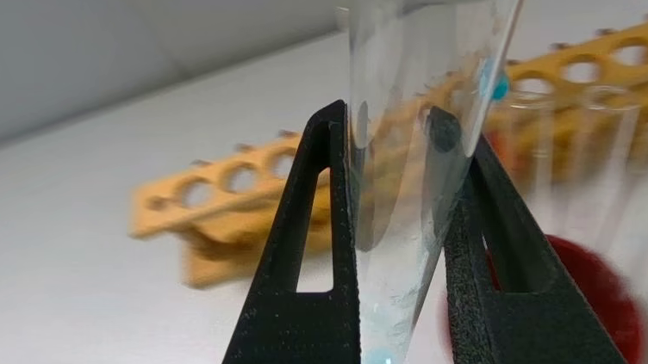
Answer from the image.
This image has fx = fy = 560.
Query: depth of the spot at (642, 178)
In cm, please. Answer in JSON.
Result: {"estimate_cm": 35.3}
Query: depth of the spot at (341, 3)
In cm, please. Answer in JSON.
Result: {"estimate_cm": 49.7}
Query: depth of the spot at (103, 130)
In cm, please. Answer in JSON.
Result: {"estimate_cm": 54.2}
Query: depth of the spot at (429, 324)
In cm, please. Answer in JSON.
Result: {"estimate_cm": 34.9}
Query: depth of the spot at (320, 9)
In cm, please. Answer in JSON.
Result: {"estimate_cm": 50.0}
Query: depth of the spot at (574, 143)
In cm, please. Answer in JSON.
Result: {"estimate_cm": 36.4}
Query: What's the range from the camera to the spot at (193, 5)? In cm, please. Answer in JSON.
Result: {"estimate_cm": 48.1}
